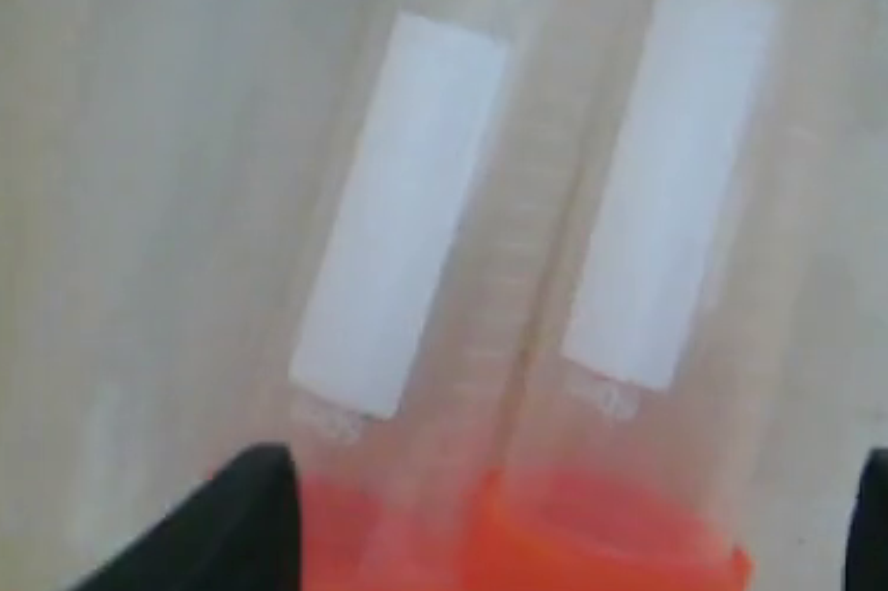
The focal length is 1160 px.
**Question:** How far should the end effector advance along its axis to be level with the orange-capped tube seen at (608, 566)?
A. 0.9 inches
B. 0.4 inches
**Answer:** B.

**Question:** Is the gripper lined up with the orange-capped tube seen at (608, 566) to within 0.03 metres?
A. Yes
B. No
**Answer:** A.

